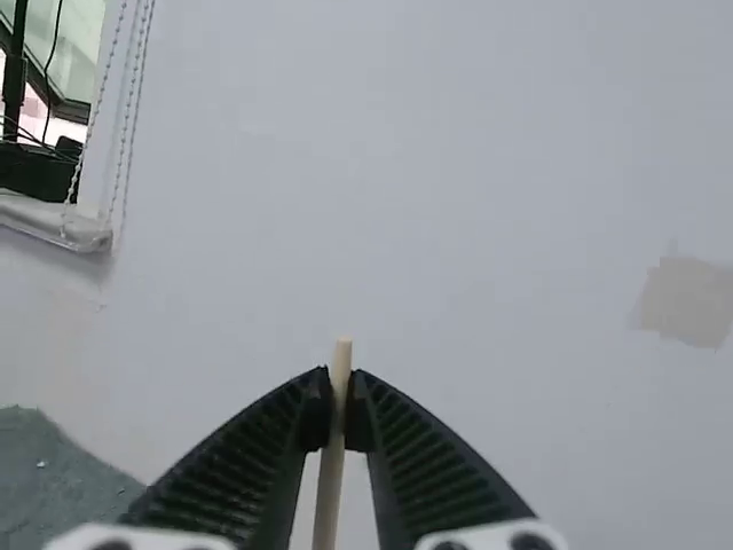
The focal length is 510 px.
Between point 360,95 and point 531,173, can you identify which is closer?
point 531,173

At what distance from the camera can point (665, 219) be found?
15.33 inches

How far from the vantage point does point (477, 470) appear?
0.09 m

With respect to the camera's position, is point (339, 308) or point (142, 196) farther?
point (142, 196)

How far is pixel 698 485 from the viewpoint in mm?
399

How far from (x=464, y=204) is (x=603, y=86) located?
13.6cm

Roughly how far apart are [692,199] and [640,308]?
8.8cm

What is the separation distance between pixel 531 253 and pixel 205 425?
384 millimetres

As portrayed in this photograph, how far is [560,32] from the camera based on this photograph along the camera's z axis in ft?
1.33

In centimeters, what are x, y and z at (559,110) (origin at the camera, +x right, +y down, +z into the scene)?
(14.3, -13.0, 40.9)

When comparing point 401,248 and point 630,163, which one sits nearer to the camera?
point 630,163

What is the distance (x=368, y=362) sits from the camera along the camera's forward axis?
483mm

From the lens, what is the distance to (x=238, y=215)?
0.52 m

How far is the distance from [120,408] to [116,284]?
14.3cm

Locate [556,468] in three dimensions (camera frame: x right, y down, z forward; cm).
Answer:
(14.9, 16.2, 43.5)

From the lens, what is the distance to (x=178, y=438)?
0.57 metres

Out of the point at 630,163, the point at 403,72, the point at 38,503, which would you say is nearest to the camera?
the point at 630,163

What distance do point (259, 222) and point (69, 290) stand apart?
0.27m

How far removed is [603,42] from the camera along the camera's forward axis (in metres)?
0.40

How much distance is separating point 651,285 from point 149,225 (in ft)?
1.58

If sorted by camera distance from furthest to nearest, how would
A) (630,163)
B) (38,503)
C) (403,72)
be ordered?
(38,503) > (403,72) > (630,163)

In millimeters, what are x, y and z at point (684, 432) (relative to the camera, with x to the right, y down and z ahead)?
(235, 121, 398)

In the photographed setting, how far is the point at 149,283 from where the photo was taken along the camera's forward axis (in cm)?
56.1
